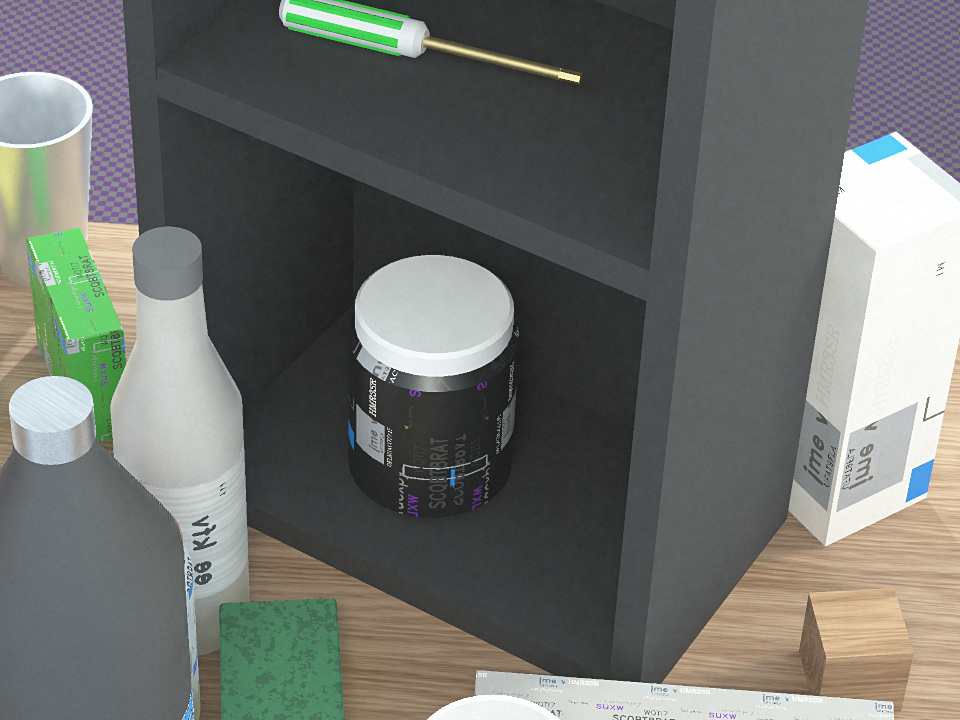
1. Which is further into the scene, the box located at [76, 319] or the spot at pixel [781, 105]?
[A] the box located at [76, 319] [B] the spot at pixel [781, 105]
[A]
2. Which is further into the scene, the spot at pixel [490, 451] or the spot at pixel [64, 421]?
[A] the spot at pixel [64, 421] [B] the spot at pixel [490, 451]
[B]
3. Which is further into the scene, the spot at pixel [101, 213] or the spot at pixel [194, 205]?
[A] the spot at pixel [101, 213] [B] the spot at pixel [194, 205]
[A]
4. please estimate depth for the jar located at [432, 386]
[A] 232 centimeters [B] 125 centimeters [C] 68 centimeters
[B]
